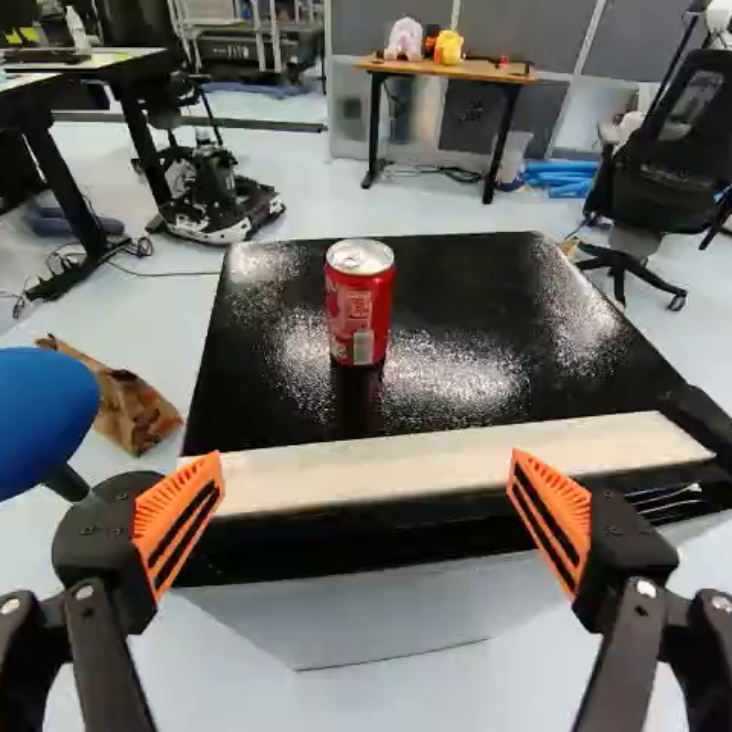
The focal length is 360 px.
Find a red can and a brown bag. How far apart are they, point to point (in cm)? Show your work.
Red can: pixel (359, 266), depth ~ 28.3 cm
Brown bag: pixel (136, 415), depth ~ 105.4 cm
Gap across the image ~ 67.7 cm
Depth gap = 105.4 - 28.3 = 77.1 cm
Straight-line distance = sqrt(gap across the image**2 + depth gap**2) = sqrt(67.7**2 + 77.1**2) = 102.6 cm
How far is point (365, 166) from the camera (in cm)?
290.1
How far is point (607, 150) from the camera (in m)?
1.61
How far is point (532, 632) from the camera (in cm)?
85.6
